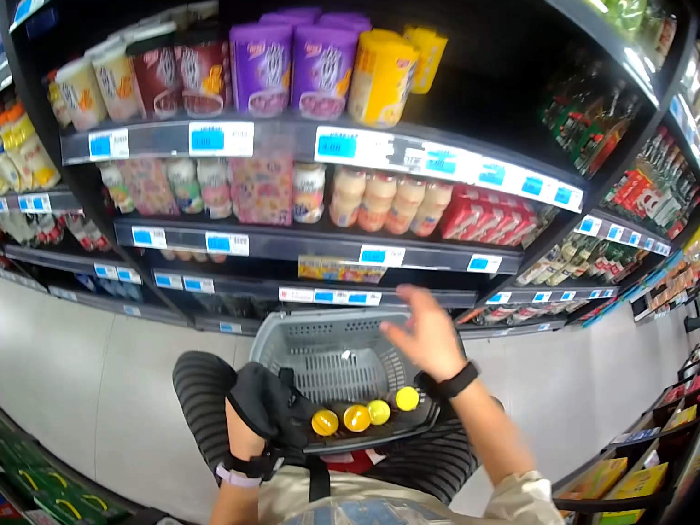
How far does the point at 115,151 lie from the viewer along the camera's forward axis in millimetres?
249

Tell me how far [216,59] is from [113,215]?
1.335ft

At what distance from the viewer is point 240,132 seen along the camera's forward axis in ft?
0.892

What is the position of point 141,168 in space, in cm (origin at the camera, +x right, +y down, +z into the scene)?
(-32.5, -14.4, 33.5)

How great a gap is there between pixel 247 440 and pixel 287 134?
37.9 centimetres

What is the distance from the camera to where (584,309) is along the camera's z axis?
109.8 cm

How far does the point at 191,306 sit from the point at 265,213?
0.588m

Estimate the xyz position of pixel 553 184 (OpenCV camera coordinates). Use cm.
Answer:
(31.0, -11.1, 33.3)

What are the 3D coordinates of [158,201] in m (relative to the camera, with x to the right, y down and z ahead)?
(-0.337, -0.105, 0.408)

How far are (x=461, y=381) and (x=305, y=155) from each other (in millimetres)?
350

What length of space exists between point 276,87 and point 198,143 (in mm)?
112

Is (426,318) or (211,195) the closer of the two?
(426,318)

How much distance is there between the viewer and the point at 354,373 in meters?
0.964

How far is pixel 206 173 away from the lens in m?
0.368

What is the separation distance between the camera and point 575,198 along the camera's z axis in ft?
1.154

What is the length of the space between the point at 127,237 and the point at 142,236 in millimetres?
40

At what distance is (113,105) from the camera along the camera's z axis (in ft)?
0.709

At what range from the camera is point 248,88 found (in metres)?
0.237

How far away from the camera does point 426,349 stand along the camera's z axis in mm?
336
